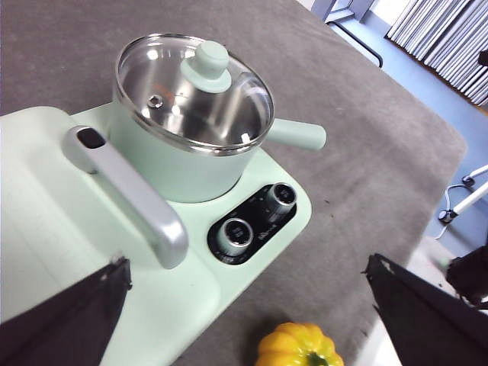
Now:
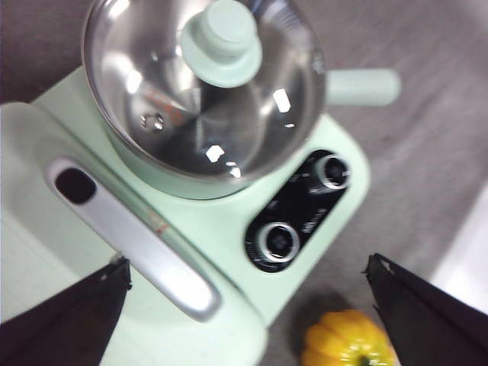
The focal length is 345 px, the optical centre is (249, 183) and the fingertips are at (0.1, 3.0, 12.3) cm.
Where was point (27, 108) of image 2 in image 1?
[59, 112]
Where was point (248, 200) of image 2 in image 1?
[213, 208]
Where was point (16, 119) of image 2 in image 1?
[49, 114]
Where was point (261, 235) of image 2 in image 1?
[223, 225]
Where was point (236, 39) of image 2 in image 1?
[217, 57]
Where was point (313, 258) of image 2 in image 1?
[266, 261]
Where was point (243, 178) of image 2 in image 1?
[212, 146]
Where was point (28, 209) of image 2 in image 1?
[42, 167]
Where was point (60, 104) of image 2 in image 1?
[84, 120]
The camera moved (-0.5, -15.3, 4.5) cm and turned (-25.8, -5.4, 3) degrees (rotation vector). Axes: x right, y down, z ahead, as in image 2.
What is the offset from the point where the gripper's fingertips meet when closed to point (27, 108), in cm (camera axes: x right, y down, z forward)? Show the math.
Match in image 1: (59, 112)
Lens distortion: small
With the camera's turn undone = (59, 112) rotated by (25.8, 5.4, -3) degrees = (56, -59)
Shift in y = -59 - 108 = -167 px
Pixels from centre = -59 - 183 = -242 px
Depth = (focal length * move down - pixels from centre * move ahead) / shift = (345 * (-15.3) - (-242) * 4.5) / (-167) = (-5278.5 - (-1089)) / (-167) = -4189.5 / (-167) = 25.1 cm
Right of the camera ≈ -16.0 cm
Down from the camera ≈ -5.4 cm
Offset = (right, down, depth) - fingertips = (-16.0, -5.4, 25.1) - (0.1, 3.0, 12.3) = (-16.1, -8.4, 12.8) cm
Between the fingers? no
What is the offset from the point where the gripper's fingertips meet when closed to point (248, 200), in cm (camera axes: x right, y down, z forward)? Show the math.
Match in image 1: (213, 208)
Lens distortion: small
With the camera's turn undone = (213, 208) rotated by (25.8, 5.4, -3) degrees = (242, 47)
Shift in y = 47 - 200 = -153 px
Pixels from centre = 47 - 183 = -136 px
Depth = (focal length * move down - pixels from centre * move ahead) / shift = (345 * (-15.3) - (-136) * 4.5) / (-153) = (-5278.5 - (-612)) / (-153) = -4666.5 / (-153) = 30.5 cm
Right of the camera = (x - centre x) * depth / focal length = (248 - 249) * 30.5 / 345 = -0.1 cm
Down from the camera = (y - centre y) * depth / focal length = (200 - 183) * 30.5 / 345 = 1.5 cm
Offset = (right, down, depth) - fingertips = (-0.1, 1.5, 30.5) - (0.1, 3.0, 12.3) = (-0.2, -1.5, 18.2) cm
Between the fingers? no
